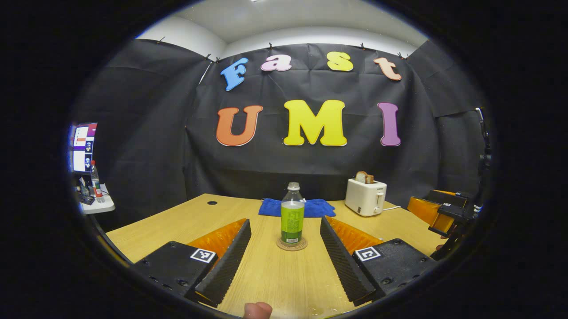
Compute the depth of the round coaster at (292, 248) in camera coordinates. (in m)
0.294 m
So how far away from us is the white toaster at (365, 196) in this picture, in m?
0.454 m
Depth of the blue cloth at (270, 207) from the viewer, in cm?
59.1 cm
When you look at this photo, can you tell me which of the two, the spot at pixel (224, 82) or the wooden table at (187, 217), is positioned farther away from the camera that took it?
the spot at pixel (224, 82)
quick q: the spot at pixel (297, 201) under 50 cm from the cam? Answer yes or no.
yes
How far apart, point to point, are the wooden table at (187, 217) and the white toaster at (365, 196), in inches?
26.8 in
